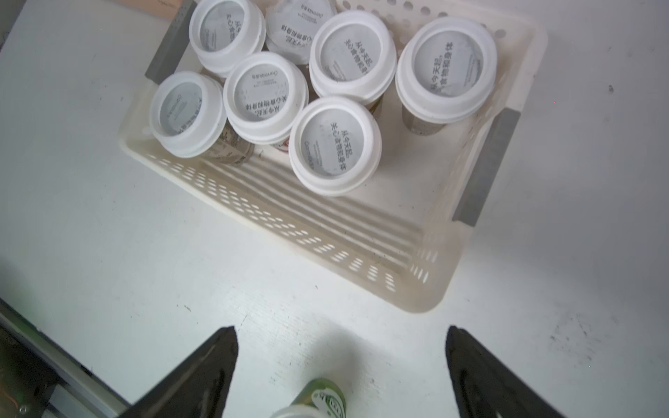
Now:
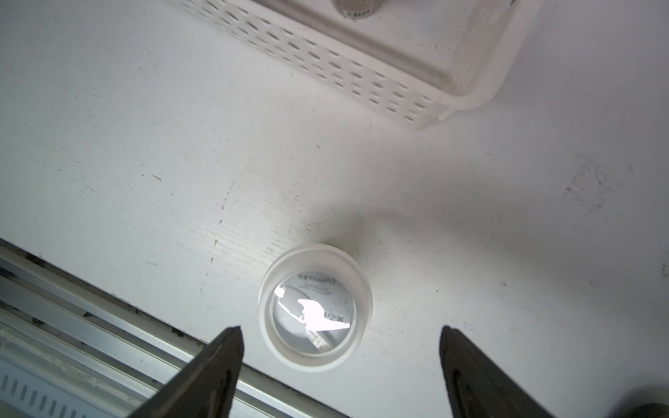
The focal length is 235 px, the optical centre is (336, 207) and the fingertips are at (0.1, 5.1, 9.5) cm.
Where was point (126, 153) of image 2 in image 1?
[167, 286]
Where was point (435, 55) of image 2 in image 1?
[412, 214]
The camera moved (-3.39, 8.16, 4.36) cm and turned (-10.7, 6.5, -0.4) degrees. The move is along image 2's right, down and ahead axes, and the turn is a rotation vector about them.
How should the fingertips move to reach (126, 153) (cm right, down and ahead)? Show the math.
In image 1: (167, 286)
Lens distortion: small, but non-square pixels can throw off triangulation
Depth ≈ 21.8 cm
Right of the camera ≈ -19.6 cm
Down from the camera ≈ -4.7 cm
Offset = (right, down, depth) − fingertips = (-19.6, -4.7, 21.8) − (0.1, 5.1, 9.5) = (-19.7, -9.8, 12.3) cm
Between the fingers? no
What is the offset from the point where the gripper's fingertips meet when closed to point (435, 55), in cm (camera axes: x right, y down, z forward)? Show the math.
In image 1: (412, 214)
Lens distortion: small, but non-square pixels can throw off triangulation
Depth ≈ 19.8 cm
Right of the camera ≈ 8.3 cm
Down from the camera ≈ -11.9 cm
Offset = (right, down, depth) − fingertips = (8.3, -11.9, 19.8) − (0.1, 5.1, 9.5) = (8.2, -17.0, 10.3) cm
Between the fingers? no
